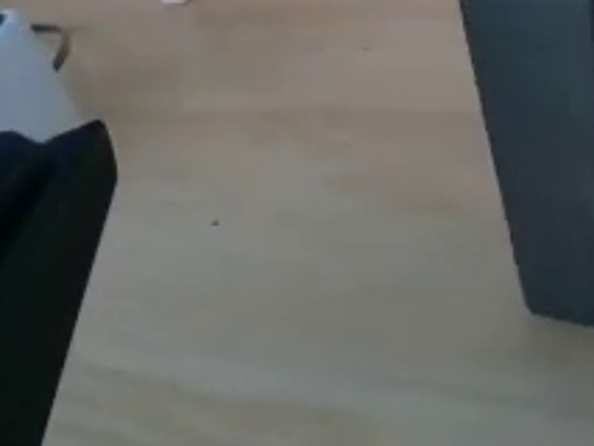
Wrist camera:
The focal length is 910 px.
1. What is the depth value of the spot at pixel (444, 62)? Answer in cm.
That's 39.7 centimeters.
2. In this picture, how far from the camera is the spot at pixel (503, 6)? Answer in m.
That's 0.194 meters.
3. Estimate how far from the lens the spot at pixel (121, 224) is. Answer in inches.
Approximately 14.6 inches.
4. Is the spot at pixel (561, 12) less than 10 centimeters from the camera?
no
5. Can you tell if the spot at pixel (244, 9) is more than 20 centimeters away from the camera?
yes
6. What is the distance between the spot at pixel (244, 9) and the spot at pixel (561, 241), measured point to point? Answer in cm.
approx 33.9 centimeters
